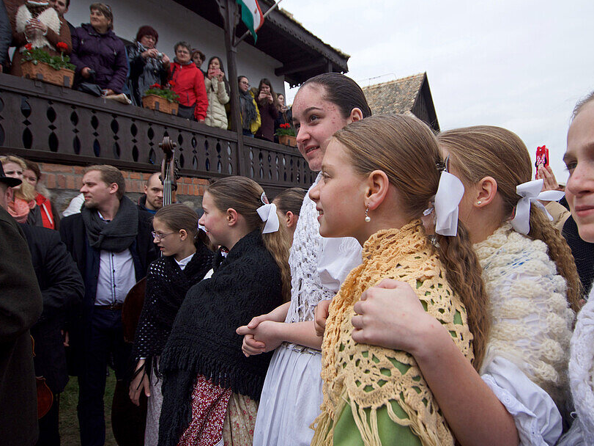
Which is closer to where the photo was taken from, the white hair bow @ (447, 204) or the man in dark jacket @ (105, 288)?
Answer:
the white hair bow
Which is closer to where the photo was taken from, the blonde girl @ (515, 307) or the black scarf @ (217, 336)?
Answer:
the blonde girl
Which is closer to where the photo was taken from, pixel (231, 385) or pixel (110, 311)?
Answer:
pixel (231, 385)
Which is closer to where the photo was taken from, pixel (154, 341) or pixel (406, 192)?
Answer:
pixel (406, 192)
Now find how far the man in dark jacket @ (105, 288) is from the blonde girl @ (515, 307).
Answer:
~2.44 m
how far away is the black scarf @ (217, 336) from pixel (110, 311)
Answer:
~1.36 m
